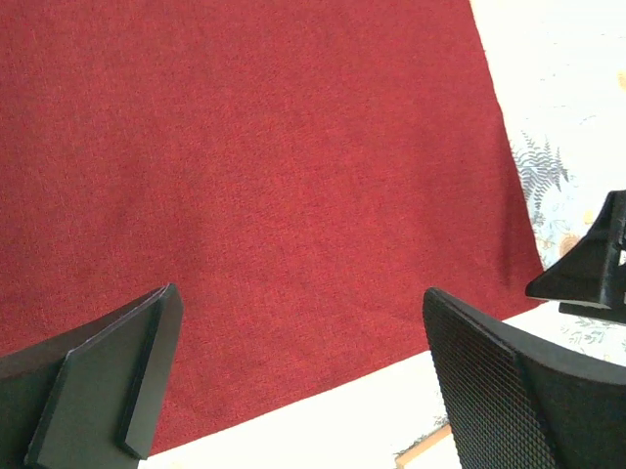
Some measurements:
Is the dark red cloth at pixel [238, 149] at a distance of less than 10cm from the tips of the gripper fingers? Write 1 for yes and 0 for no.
0
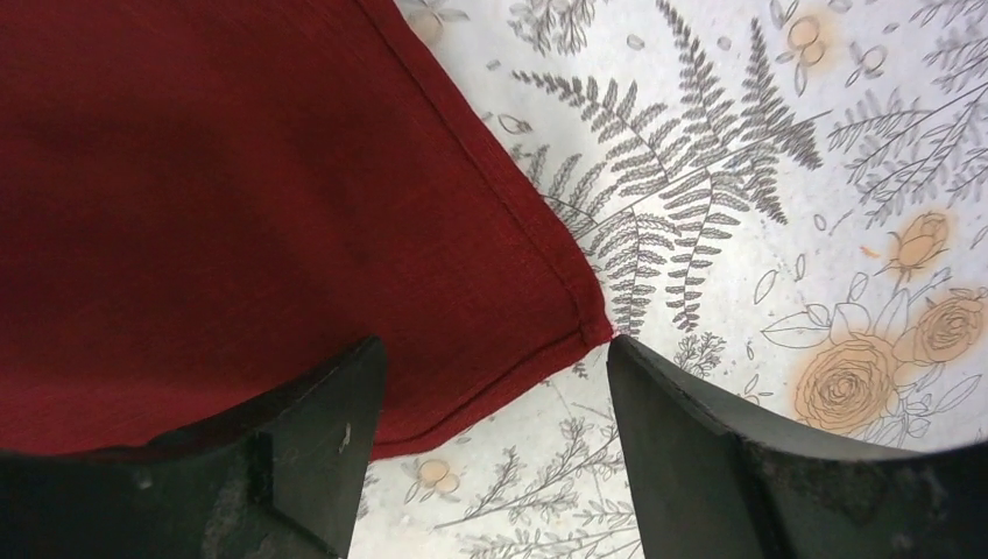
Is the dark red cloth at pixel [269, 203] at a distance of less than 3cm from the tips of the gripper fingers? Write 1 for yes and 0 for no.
0
